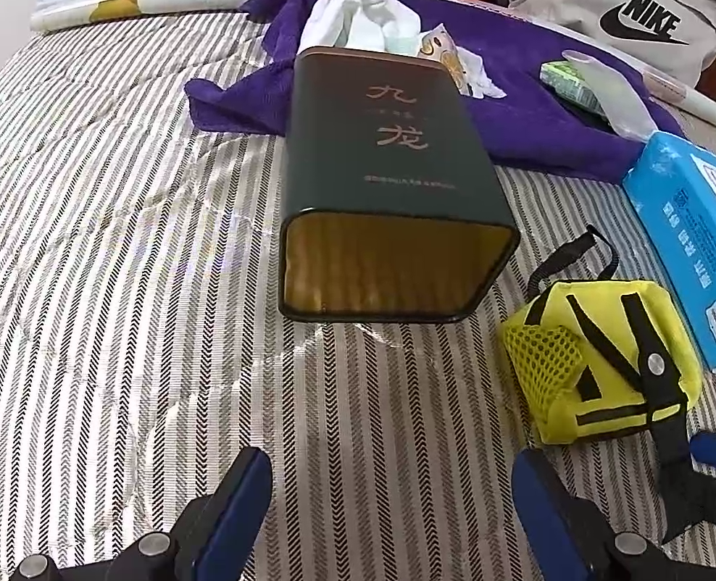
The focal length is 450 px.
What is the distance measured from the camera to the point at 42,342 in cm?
15.5

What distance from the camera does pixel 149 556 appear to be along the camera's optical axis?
0.066 metres

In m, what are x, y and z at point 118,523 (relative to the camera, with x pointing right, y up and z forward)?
(-0.086, -0.078, 0.123)

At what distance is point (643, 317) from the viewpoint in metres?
0.183

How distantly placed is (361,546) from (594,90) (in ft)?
1.087

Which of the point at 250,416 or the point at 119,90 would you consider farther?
the point at 119,90

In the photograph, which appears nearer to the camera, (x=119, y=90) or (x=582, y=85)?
(x=119, y=90)

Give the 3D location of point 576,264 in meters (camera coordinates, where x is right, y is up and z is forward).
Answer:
(0.121, 0.017, 0.227)

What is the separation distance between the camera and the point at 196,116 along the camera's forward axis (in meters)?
0.238

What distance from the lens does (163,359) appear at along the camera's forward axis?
0.161 meters

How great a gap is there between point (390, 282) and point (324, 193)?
0.046 metres

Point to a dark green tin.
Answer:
(393, 186)

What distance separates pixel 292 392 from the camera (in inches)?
6.37

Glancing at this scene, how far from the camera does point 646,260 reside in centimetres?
24.4

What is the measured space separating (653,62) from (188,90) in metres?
0.534

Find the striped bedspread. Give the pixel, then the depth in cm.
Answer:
[74, 273], 17.7 cm

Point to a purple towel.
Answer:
(516, 114)

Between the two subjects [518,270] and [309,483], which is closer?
[309,483]

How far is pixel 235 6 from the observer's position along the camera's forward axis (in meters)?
0.345

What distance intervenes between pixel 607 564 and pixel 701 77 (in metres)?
0.895

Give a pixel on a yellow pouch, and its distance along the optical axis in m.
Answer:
(599,364), 0.173 m
